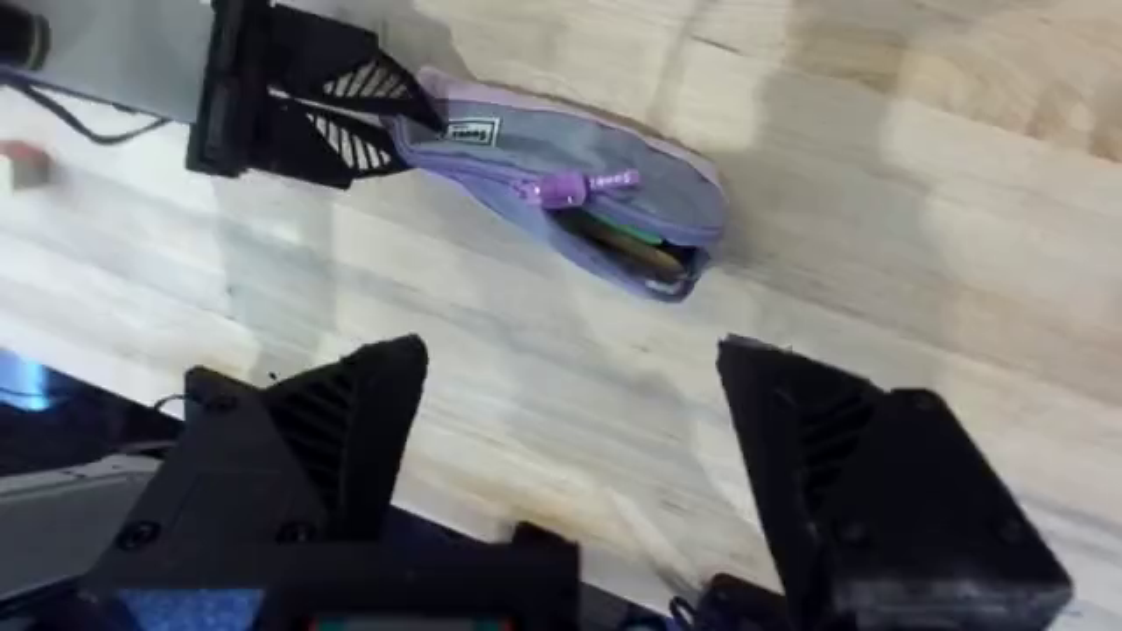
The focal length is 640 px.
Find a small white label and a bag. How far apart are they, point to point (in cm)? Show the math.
Small white label: pixel (468, 130), depth ~ 37.9 cm
Bag: pixel (602, 190), depth ~ 35.3 cm
Difference in the image plane ~ 8.7 cm
Depth difference = 37.9 - 35.3 = 2.6 cm
Total distance = sqrt(difference in the image plane**2 + depth difference**2) = sqrt(8.7**2 + 2.6**2) = 9.1 cm
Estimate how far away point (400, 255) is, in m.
0.493
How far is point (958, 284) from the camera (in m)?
0.400
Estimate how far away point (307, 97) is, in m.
0.337
